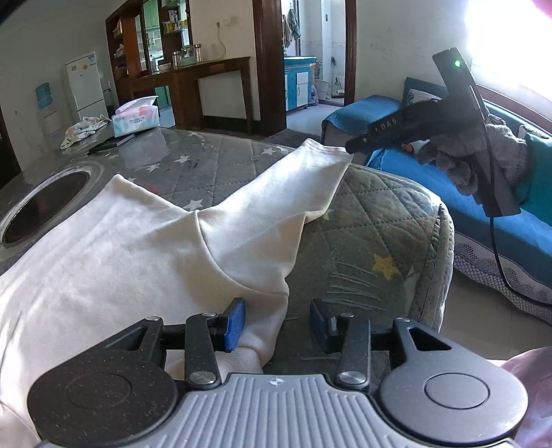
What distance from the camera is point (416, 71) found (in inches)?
45.10

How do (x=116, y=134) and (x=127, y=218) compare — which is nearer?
(x=127, y=218)

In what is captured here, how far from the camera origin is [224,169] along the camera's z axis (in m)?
0.335

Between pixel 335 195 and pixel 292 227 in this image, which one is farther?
pixel 335 195

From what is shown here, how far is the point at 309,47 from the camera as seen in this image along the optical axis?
3.001m

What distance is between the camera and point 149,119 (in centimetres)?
52.1

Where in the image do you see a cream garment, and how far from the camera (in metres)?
(131, 262), 0.205 metres

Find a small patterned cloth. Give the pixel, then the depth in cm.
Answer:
(83, 129), 66.0 cm

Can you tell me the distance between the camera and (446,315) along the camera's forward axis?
821mm

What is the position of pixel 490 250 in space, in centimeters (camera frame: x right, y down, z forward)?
(84.0, 3.3, 74.9)

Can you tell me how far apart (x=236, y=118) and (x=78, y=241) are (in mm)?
2397

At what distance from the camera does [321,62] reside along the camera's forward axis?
311.9cm

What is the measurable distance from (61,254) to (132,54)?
13.962 ft

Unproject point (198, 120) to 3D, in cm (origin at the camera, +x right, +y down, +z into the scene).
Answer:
(-88.8, -136.0, 254.3)

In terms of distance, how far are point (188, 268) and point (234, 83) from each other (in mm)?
2386

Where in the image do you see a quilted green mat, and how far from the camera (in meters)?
[380, 224], 0.236 meters

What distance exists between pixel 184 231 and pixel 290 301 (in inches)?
4.54

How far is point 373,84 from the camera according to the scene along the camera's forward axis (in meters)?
1.385

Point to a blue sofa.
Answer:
(518, 241)

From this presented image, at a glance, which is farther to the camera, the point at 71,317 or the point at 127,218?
the point at 127,218

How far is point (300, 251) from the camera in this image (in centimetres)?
21.4

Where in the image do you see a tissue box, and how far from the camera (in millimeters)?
(136,119), 500 millimeters
